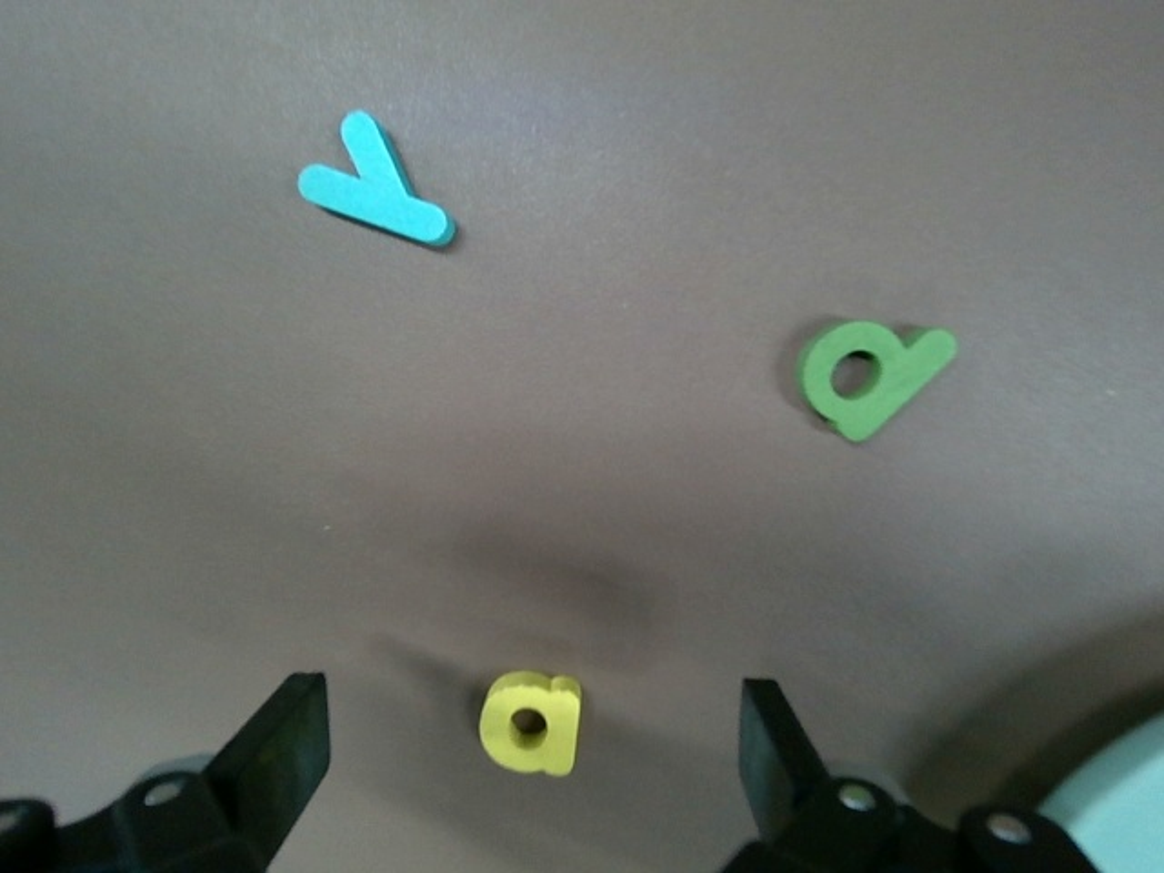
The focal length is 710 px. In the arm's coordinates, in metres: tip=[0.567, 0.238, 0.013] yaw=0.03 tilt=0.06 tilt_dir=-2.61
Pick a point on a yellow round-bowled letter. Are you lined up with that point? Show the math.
Yellow round-bowled letter: pixel (531, 722)
Spot straight below the gripper: (547, 659)
Offset right in the picture ~ -0.005 m
Offset up in the picture ~ -0.019 m
Picture right, in the arm's axes = (cos(yaw), sin(yaw)) = (cos(0.03), sin(0.03)) = (1.000, 0.030)
Picture up, in the arm's axes = (-sin(yaw), cos(yaw)) = (-0.030, 1.000)
Move = offset right * picture right + offset up * picture up = -0.005 * (1.000, 0.030) + (-0.019) * (-0.030, 1.000) = (-0.004, -0.019) m
New position = tip + move = (0.567, 0.238) + (-0.004, -0.019) = (0.563, 0.219) m
Distance to move = sqrt((-0.004)**2 + (-0.019)**2) = 0.019 m
Lined up (within 0.02 m)? 0.019 < 0.02, so yes
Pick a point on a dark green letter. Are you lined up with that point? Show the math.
Dark green letter: pixel (872, 379)
Spot straight below the gripper: (547, 659)
Offset right in the picture ~ 0.077 m
Offset up in the picture ~ 0.072 m
Picture right, in the arm's axes = (cos(yaw), sin(yaw)) = (cos(0.03), sin(0.03)) = (1.000, 0.030)
Picture up, in the arm's axes = (-sin(yaw), cos(yaw)) = (-0.030, 1.000)
Move = offset right * picture right + offset up * picture up = 0.077 * (1.000, 0.030) + 0.072 * (-0.030, 1.000) = (0.075, 0.074) m
New position = tip + move = (0.567, 0.238) + (0.075, 0.074) = (0.642, 0.312) m
Distance to move = sqrt(0.075**2 + 0.074**2) = 0.105 m
Lined up (within 0.02 m)? 0.105 >= 0.02, so no
